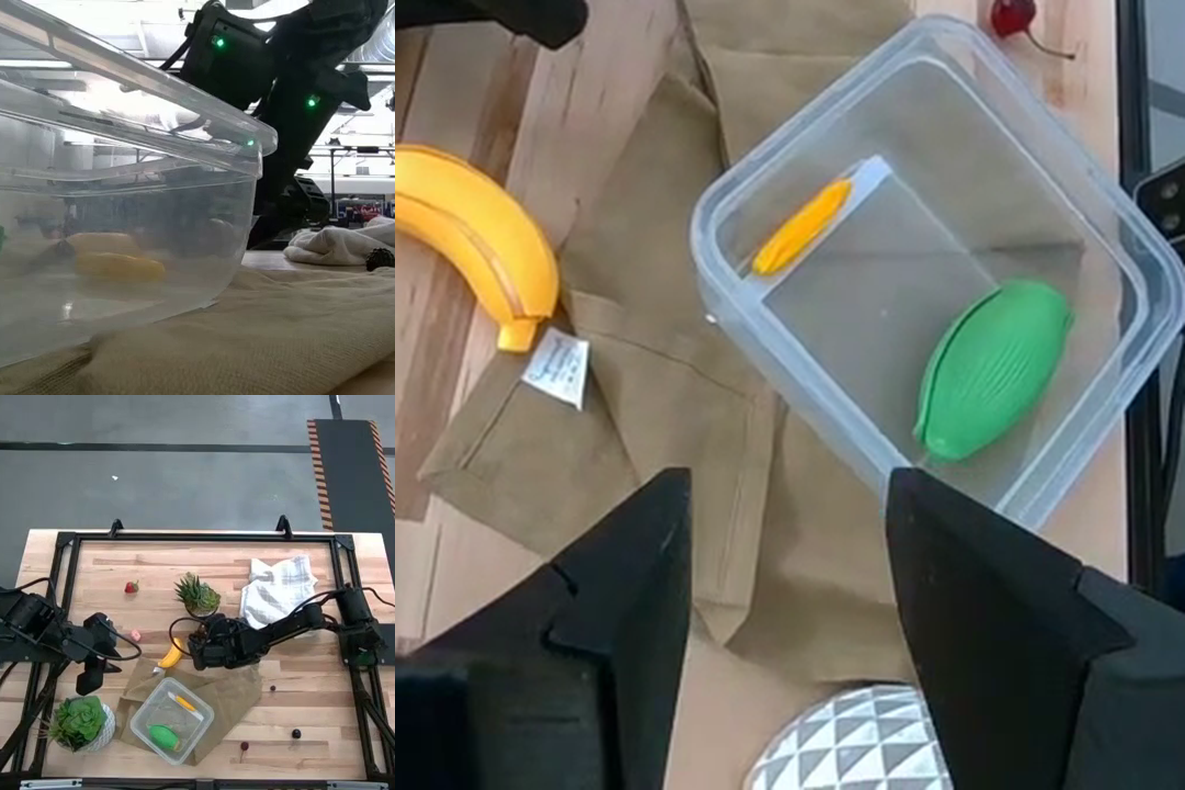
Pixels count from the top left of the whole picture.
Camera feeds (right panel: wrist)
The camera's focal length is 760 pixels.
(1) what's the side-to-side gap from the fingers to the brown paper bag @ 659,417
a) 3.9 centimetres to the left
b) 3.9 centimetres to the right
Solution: a)
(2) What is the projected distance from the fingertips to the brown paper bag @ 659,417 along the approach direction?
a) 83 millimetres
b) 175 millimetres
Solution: b)
